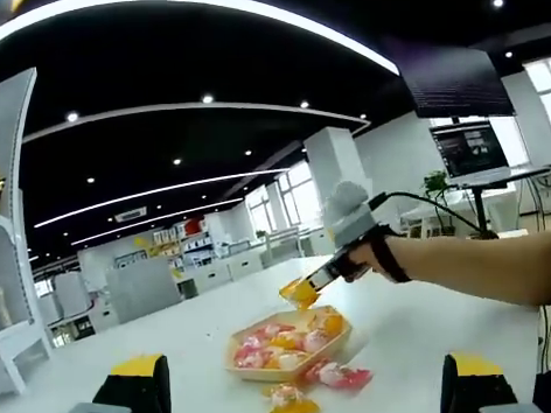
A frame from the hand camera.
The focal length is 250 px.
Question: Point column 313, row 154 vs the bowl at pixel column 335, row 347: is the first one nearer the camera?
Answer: nope

